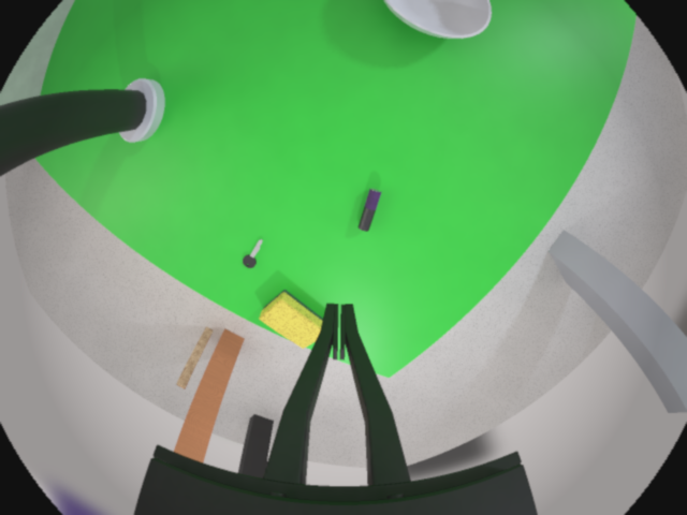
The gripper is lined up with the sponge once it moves 0.071 meters left and 0.143 meters down.
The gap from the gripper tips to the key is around 0.210 meters.
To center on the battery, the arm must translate right.
